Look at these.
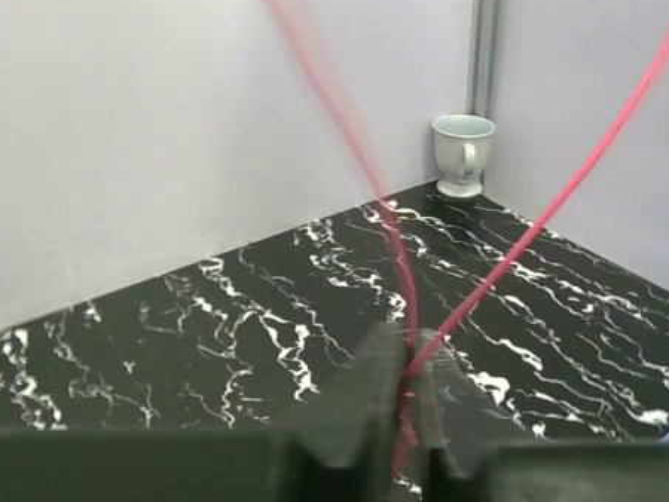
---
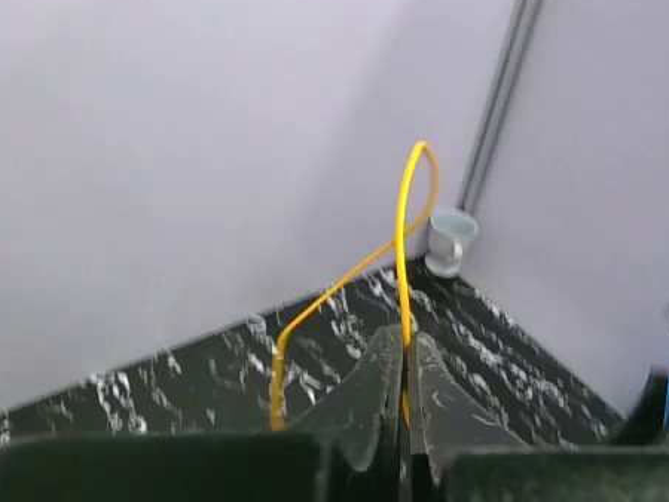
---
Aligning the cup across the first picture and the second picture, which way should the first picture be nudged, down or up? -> down
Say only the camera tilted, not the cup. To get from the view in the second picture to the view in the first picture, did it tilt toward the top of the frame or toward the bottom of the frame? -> toward the bottom of the frame
